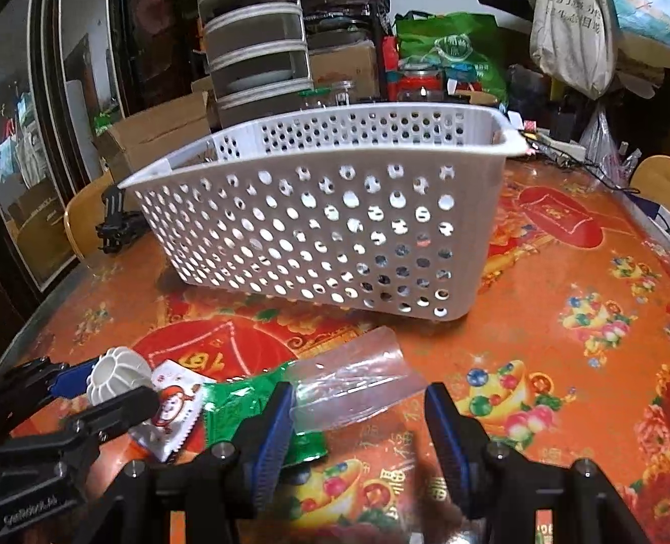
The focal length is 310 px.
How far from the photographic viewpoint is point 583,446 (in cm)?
10.9

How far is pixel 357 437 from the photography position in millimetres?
149

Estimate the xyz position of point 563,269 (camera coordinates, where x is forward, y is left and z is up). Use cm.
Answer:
(23.0, -20.8, 0.9)

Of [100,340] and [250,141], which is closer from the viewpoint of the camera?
[100,340]

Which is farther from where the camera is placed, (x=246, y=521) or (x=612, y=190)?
(x=612, y=190)

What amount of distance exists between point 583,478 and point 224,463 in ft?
0.318

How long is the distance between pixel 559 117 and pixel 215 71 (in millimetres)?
774

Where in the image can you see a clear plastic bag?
(353, 384)

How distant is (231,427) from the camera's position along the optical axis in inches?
5.86

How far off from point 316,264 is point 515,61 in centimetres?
123.9

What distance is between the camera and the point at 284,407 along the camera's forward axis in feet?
0.339

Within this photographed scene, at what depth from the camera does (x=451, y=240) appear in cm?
15.0

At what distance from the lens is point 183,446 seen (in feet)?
0.507

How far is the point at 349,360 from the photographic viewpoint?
13.1 cm

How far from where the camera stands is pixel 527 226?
0.293m

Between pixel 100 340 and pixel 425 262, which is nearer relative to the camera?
pixel 425 262

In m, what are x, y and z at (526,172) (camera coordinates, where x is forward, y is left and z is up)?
(0.438, -0.318, 0.179)

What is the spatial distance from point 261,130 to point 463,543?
1.414ft
